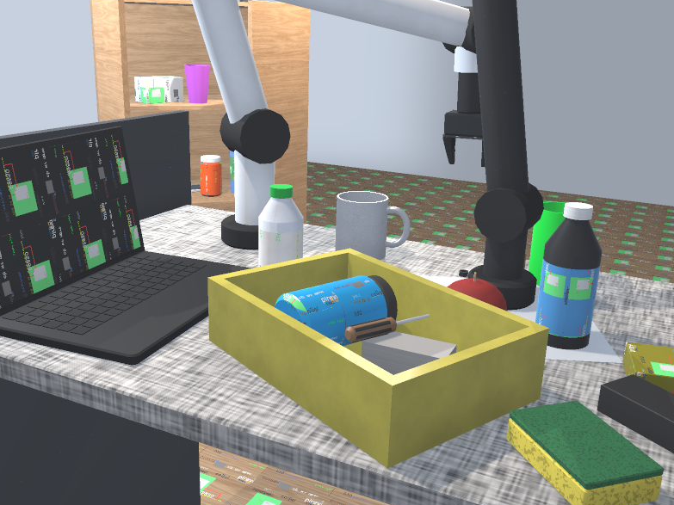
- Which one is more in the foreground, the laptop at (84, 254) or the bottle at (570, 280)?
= bottle
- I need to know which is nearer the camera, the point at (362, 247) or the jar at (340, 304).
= jar at (340, 304)
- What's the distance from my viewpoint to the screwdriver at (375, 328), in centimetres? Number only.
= 72
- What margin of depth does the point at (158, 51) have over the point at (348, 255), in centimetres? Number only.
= 139
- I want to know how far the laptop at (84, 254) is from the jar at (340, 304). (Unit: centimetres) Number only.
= 40
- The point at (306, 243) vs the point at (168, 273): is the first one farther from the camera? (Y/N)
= Y
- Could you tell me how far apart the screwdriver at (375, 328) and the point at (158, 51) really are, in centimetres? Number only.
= 182
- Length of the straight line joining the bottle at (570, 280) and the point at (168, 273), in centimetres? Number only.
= 52
